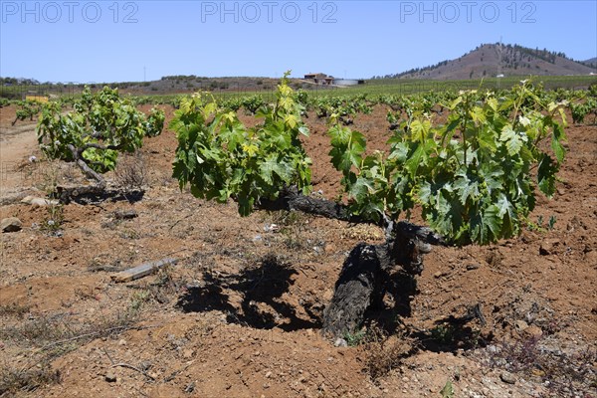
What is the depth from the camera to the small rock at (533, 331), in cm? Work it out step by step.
Opposite edges: (523, 330), (542, 333)
Real size across the line of sight ~ 17.0 cm
Apparent size = sqrt((542 - 523)**2 + (333 - 330)**2) = 19 px
Focal length ~ 480 px
Depth = focal length * real size / apparent size = 480 * 17.0 / 19 = 429.5 cm
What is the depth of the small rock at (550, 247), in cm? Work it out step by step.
Opposite edges: (539, 244), (559, 244)
Real size across the line of sight ~ 22.7 cm
Apparent size = 559 - 539 = 20 px
Depth = focal length * real size / apparent size = 480 * 22.7 / 20 = 544.8 cm
